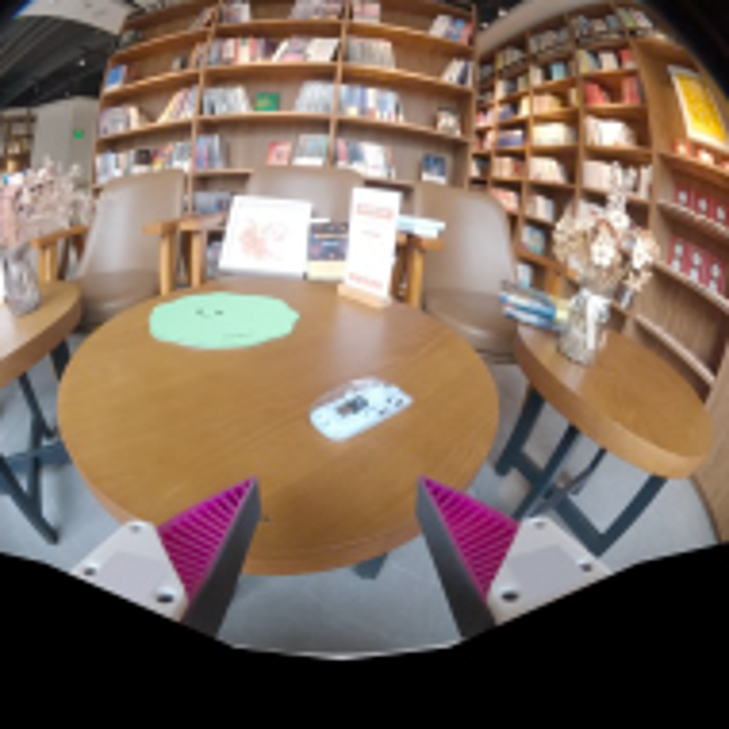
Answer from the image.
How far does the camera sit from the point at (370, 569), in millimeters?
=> 639 mm.
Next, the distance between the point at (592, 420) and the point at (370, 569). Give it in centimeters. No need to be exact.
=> 54 cm.
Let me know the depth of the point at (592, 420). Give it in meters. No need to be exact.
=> 0.42 m.
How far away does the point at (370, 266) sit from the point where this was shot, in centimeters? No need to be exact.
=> 62 cm.
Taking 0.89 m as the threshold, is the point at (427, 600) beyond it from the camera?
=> No.
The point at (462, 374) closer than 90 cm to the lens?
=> Yes.
